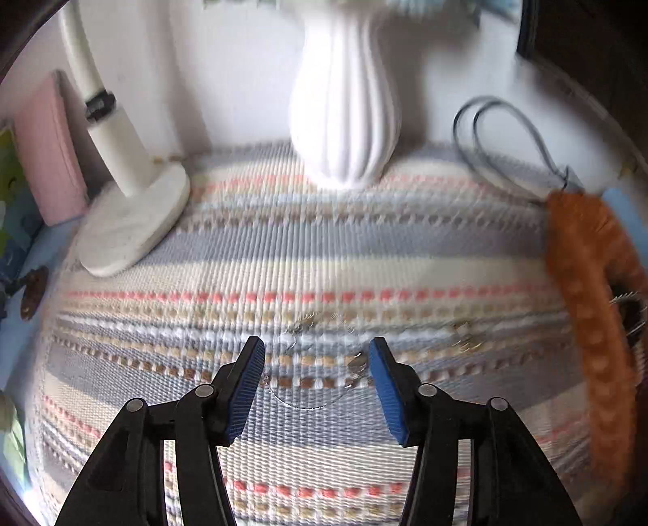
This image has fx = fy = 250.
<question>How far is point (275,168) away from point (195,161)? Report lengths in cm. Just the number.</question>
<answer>11.6</answer>
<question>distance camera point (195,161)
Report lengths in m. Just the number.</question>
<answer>0.259</answer>
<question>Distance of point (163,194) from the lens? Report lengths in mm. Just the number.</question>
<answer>209</answer>
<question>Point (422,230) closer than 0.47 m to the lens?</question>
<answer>yes</answer>
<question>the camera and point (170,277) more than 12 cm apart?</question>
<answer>yes</answer>
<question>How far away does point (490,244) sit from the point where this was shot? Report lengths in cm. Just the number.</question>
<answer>18.5</answer>
